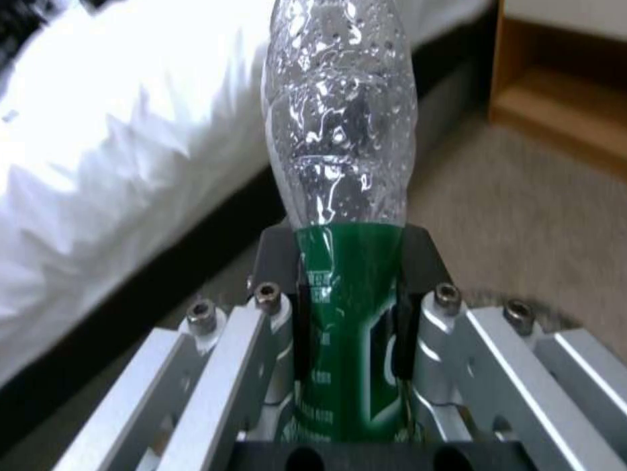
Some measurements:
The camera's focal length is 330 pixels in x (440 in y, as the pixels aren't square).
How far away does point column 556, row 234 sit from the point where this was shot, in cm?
77.5 centimeters
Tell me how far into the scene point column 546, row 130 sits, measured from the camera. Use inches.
34.8 inches
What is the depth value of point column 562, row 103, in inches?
34.8 inches
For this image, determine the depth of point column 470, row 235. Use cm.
84.4 centimeters
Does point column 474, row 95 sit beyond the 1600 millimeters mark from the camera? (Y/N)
N
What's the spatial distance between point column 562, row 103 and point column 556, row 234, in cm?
31.2 centimeters
